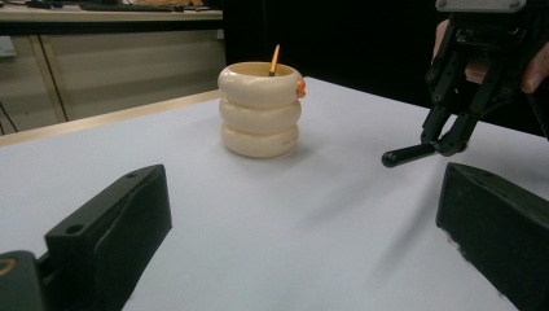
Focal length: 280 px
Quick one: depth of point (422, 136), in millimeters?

~262mm.

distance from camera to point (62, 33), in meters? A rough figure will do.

~0.90m.

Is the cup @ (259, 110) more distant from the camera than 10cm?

Yes.

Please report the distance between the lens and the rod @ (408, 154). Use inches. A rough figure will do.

~8in.

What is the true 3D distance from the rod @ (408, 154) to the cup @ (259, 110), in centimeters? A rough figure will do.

~17cm.

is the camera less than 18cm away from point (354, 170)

No.

